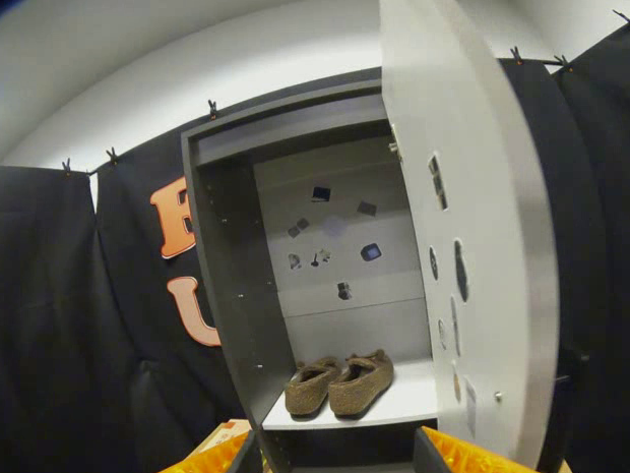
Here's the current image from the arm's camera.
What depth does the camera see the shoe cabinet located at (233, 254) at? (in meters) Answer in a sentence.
The shoe cabinet located at (233, 254) appears at a camera distance of 0.620m.
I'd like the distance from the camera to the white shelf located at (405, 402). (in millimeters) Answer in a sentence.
From the viewpoint of this photo, the white shelf located at (405, 402) is 501mm away.
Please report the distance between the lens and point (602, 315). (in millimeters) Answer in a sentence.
The camera sees point (602, 315) at a depth of 719mm.
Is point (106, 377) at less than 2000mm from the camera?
Yes
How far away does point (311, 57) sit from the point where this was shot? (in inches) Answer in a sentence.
The camera sees point (311, 57) at a depth of 45.2in.
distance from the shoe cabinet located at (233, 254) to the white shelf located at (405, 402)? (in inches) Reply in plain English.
Straight-line distance, the shoe cabinet located at (233, 254) to the white shelf located at (405, 402): 17.6in.
